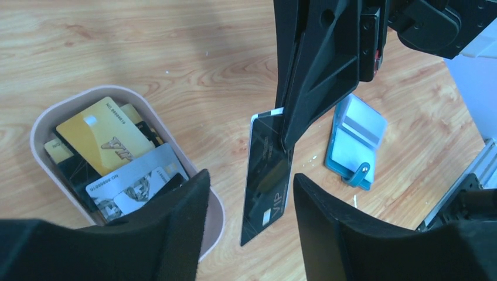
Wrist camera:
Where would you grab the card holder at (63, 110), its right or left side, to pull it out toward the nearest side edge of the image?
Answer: left
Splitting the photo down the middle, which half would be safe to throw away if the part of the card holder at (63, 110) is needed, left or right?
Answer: right
